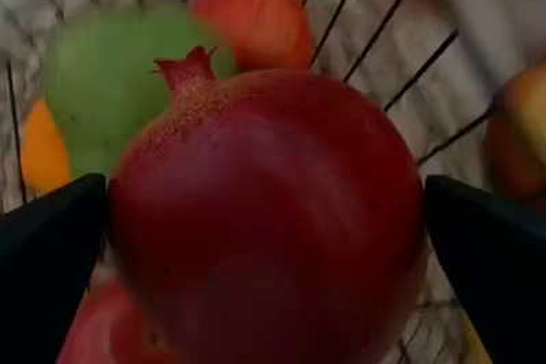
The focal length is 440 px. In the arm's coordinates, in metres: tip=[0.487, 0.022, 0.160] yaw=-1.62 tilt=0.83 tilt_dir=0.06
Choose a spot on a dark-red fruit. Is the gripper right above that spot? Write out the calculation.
Dark-red fruit: at (264, 214)
Spot straight below the gripper: (274, 199)
Error right in the image: about -0.001 m
Error up in the image: about -0.010 m
Image right, in the arm's axes = (cos(yaw), sin(yaw)) = (cos(-1.62), sin(-1.62)) = (-0.049, -0.999)
Image up, in the arm's axes = (-sin(yaw), cos(yaw)) = (0.999, -0.049)
Move = error right * image right + error up * image up = -0.001 * (-0.049, -0.999) + (-0.010) * (0.999, -0.049) = (-0.010, 0.001) m
New position = tip + move = (0.487, 0.022) + (-0.010, 0.001) = (0.477, 0.023) m
Length of the move = sqrt((-0.010)^2 + 0.001^2) = 0.010 m
Lined up (within 0.02 m)? 0.010 < 0.02, so yes
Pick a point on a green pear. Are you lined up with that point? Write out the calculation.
Green pear: at (100, 77)
Spot straight below the gripper: (274, 199)
Error right in the image: about -0.065 m
Error up in the image: about 0.062 m
Image right, in the arm's axes = (cos(yaw), sin(yaw)) = (cos(-1.62), sin(-1.62)) = (-0.049, -0.999)
Image up, in the arm's axes = (-sin(yaw), cos(yaw)) = (0.999, -0.049)
Move = error right * image right + error up * image up = -0.065 * (-0.049, -0.999) + 0.062 * (0.999, -0.049) = (0.065, 0.062) m
New position = tip + move = (0.487, 0.022) + (0.065, 0.062) = (0.552, 0.084) m
Length of the move = sqrt(0.065^2 + 0.062^2) = 0.090 m
Lined up (within 0.02 m)? 0.090 >= 0.02, so no
